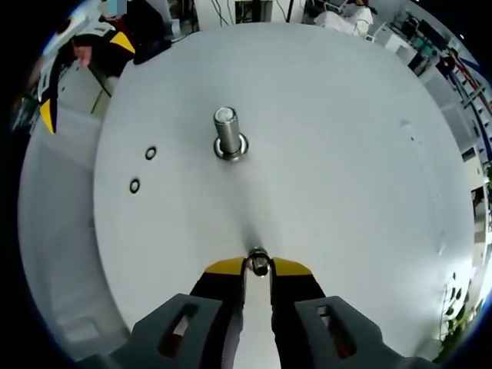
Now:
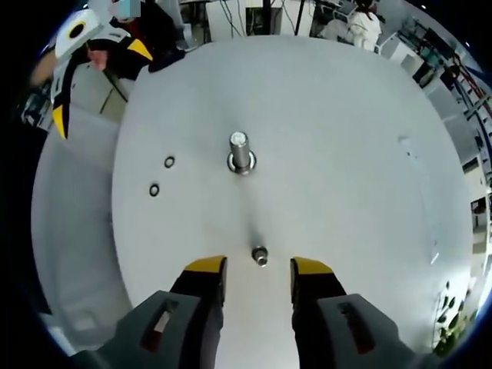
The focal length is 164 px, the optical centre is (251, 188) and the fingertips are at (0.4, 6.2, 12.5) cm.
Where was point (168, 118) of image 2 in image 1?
[151, 107]
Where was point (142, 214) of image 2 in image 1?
[122, 214]
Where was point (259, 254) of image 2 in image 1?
[256, 255]
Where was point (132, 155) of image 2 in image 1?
[114, 150]
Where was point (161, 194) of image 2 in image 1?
[142, 190]
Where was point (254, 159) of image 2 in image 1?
[245, 143]
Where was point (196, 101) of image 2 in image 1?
[181, 87]
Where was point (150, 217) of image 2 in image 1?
[131, 217]
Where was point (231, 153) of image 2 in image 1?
[217, 137]
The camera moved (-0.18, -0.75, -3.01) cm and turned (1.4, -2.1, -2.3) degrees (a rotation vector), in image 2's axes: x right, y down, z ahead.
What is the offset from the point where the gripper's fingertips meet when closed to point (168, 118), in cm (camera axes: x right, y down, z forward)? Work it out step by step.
In image 1: (151, 107)
Lens distortion: too large to triangulate
Depth ≈ 24.0 cm
Right of the camera ≈ -14.4 cm
Down from the camera ≈ -12.2 cm
From the fingertips = (right, down, depth) - fingertips = (-14.4, -12.2, 24.0) - (0.4, 6.2, 12.5) = (-14.8, -18.4, 11.5) cm
Between the fingers? no
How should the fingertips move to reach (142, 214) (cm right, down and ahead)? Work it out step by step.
In image 1: (122, 214)
Lens distortion: too large to triangulate
Depth ≈ 19.5 cm
Right of the camera ≈ -15.6 cm
Down from the camera ≈ 3.8 cm
From the fingertips = (right, down, depth) - fingertips = (-15.6, 3.8, 19.5) - (0.4, 6.2, 12.5) = (-16.0, -2.4, 7.0) cm
Between the fingers? no
